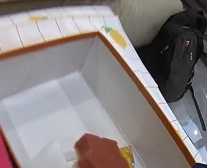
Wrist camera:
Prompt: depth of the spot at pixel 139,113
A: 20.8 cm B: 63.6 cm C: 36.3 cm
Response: C: 36.3 cm

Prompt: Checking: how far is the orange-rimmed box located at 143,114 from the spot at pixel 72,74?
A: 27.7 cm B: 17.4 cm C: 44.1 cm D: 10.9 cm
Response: B: 17.4 cm

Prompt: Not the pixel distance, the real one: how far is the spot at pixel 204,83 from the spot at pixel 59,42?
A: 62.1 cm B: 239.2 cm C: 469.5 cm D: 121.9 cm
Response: D: 121.9 cm

